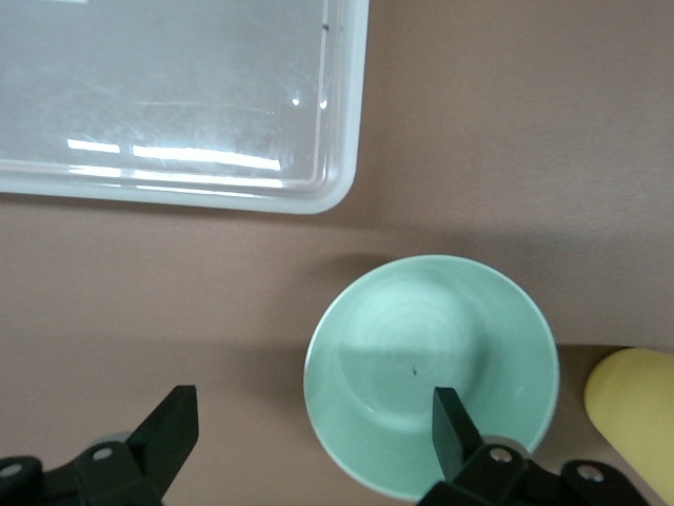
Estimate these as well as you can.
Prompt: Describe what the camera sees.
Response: The camera looks down at a plain brownish surface with a round, pale green bowl on it. A clear plastic container or lid is at the top left, and a rounded yellow object is partly in view at the right edge. Two black gripper fingers reach in from the bottom, one of them overlapping the bowl.

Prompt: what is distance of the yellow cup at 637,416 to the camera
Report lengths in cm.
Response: The yellow cup at 637,416 has a depth from the camera of 20.0 centimeters.

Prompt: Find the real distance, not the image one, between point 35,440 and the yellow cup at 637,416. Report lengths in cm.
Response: The distance separating point 35,440 and the yellow cup at 637,416 is roughly 32.5 centimeters.

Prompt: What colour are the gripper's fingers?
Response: Black

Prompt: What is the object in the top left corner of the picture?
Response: A clear plastic container or lid

